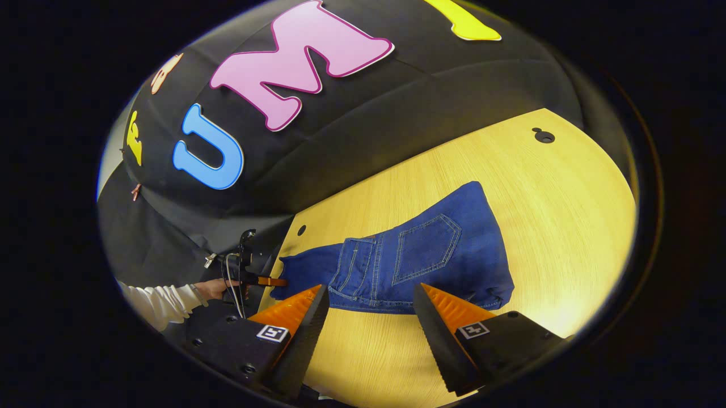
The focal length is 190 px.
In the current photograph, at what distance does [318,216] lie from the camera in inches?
24.62

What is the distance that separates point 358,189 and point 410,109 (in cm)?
31.3

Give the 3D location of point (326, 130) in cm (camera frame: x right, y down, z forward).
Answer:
(-9.1, -21.5, 39.8)

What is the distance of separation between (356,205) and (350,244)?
20.4 centimetres

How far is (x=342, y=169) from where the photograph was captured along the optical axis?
51.5 centimetres

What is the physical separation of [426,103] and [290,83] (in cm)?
31.2

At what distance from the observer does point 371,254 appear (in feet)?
1.04

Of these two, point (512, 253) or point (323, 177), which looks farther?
point (323, 177)

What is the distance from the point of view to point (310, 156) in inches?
18.34

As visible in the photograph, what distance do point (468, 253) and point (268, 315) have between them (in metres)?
0.23

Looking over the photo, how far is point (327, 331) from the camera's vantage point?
29.3cm

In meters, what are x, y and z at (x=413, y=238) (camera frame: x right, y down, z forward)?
(0.081, 0.055, 0.283)

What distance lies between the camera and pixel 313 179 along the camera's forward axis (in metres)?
0.54

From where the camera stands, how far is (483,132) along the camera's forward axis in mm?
361

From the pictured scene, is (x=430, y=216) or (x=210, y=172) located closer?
(x=430, y=216)

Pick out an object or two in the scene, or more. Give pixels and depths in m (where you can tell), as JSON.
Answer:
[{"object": "white sleeve", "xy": [168, 303]}, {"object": "pale wooden table", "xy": [567, 215]}, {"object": "jeans", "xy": [420, 266], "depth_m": 0.240}]

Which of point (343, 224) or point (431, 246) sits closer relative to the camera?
point (431, 246)

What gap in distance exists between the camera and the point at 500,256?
0.17m
